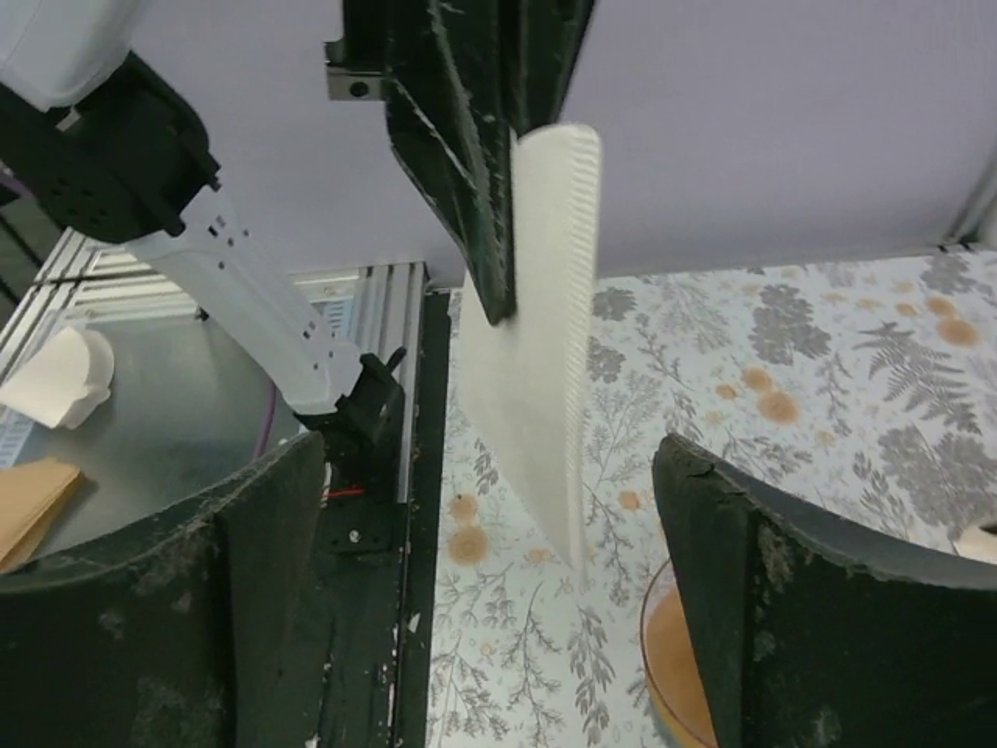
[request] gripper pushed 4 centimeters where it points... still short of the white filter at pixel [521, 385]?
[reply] No.
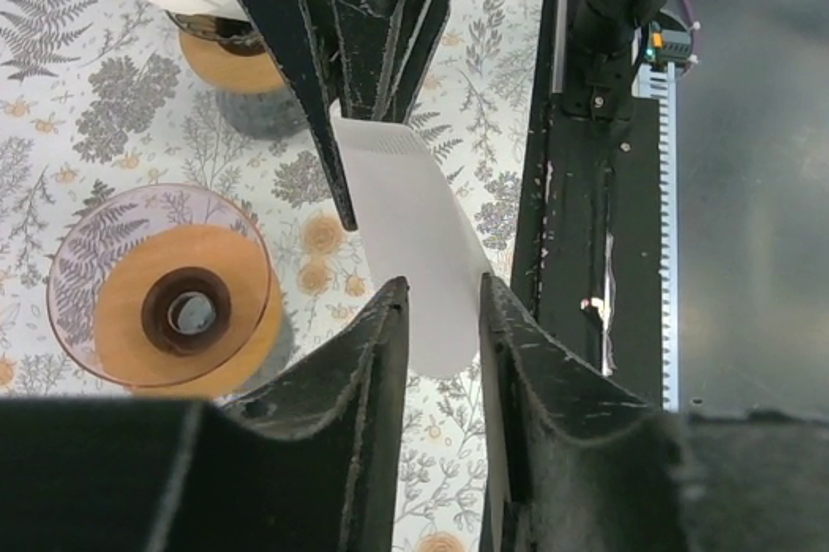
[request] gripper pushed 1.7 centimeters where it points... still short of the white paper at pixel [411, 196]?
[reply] Yes.
